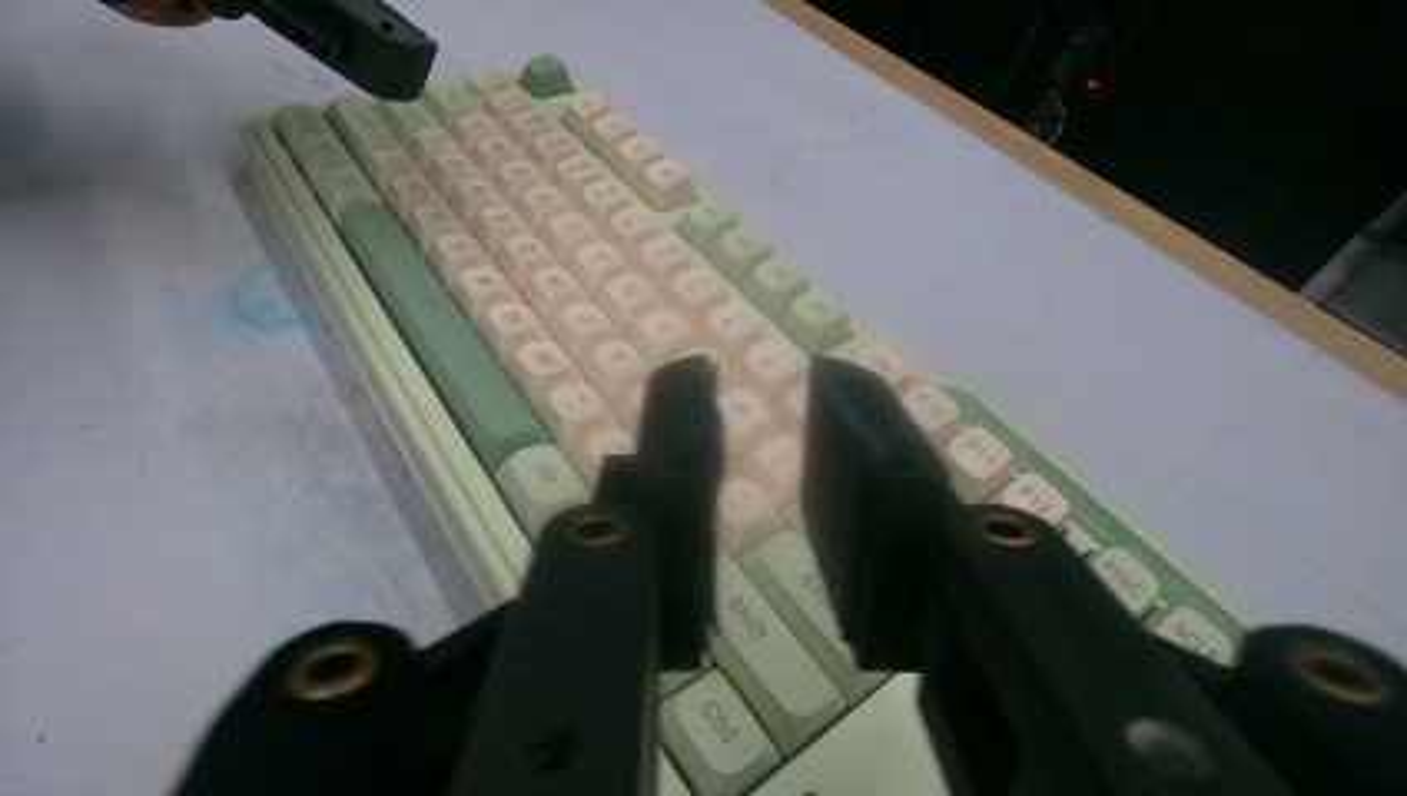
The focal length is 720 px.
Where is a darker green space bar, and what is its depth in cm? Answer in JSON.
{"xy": [499, 426], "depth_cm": 18.5}
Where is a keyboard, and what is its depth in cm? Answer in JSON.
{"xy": [529, 257], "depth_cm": 23.1}
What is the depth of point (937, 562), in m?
0.075
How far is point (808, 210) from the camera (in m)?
0.346
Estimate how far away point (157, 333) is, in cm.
22.0
